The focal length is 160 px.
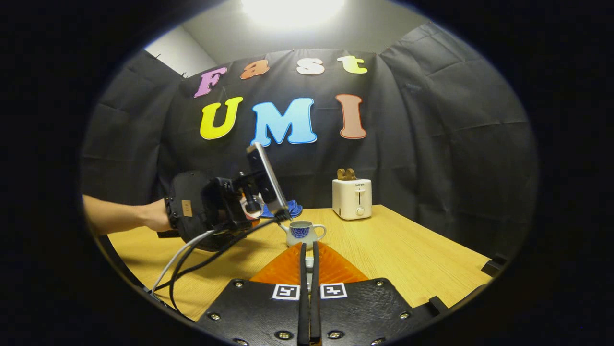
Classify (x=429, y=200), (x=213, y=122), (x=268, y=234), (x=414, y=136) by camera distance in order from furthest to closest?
(x=213, y=122)
(x=414, y=136)
(x=429, y=200)
(x=268, y=234)

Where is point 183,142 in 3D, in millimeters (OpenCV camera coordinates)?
(-804, -249, 720)

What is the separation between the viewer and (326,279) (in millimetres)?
76

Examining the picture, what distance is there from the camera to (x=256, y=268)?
0.759 feet

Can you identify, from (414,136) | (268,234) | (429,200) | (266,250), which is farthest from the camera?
(414,136)

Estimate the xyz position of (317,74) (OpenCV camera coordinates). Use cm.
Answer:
(6.5, -75.4, 78.0)

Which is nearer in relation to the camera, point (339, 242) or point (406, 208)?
point (339, 242)

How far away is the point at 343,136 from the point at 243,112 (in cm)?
59.6

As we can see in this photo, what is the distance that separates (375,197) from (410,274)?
24.91 inches

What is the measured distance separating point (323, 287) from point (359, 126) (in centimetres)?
84.5

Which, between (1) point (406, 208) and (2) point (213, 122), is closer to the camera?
(1) point (406, 208)

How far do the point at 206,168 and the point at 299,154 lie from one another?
550mm

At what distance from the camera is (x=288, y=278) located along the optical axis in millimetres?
77

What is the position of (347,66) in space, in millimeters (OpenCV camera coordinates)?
(280, -867, 766)

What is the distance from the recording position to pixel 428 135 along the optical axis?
54.8 centimetres

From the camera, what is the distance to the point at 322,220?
0.556m

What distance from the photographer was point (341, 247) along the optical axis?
323 mm

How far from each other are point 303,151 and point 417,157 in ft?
1.949

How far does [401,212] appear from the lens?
2.218ft

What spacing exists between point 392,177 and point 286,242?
0.660 m

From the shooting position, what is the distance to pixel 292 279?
0.252 feet

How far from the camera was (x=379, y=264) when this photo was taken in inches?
8.60

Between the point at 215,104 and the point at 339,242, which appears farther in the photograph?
the point at 215,104
